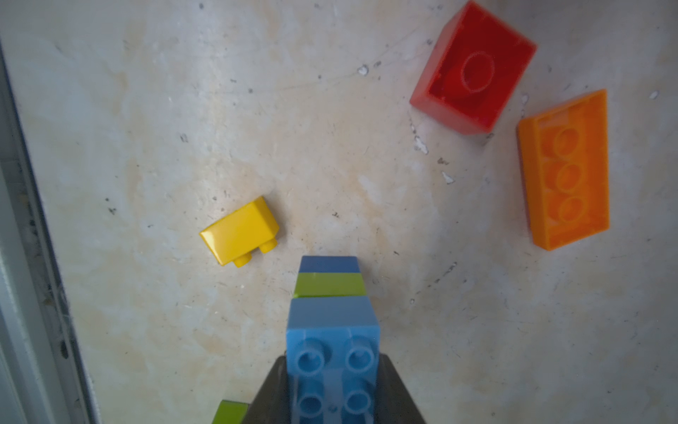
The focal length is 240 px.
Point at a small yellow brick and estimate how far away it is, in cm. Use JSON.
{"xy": [245, 230], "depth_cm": 11.5}
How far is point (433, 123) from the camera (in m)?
0.12
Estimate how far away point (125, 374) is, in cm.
15.6
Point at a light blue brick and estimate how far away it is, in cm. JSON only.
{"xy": [333, 325], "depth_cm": 8.0}
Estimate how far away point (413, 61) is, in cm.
11.0
